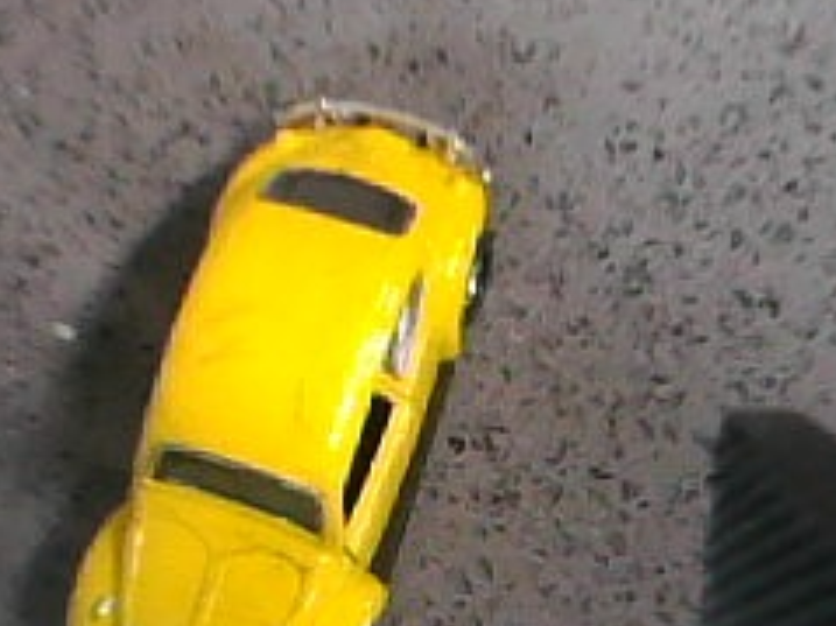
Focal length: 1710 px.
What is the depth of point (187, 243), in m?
0.340
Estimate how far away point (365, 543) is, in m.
0.281
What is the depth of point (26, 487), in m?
0.328
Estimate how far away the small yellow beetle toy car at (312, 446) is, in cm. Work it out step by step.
True span ≈ 4.5 cm
Endpoints: (150, 393), (406, 478)
Span in the image = √((406 - 150)² + (478 - 393)²) = 270 px
Depth = focal length × true span / span in the image = 1710 × 4.5 / 270 = 28.5 cm
